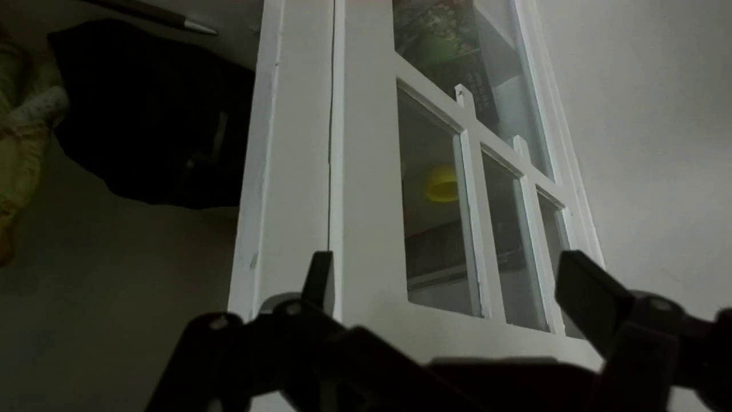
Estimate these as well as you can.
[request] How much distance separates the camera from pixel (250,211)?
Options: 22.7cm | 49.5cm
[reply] 22.7cm
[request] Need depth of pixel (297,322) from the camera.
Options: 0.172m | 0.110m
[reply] 0.110m
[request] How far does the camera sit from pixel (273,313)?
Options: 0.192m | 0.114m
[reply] 0.114m
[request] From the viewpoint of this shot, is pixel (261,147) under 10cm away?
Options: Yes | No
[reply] No
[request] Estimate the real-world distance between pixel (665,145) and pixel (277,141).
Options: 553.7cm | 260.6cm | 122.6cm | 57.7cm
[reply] 57.7cm
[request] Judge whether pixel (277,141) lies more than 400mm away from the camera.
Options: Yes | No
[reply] No
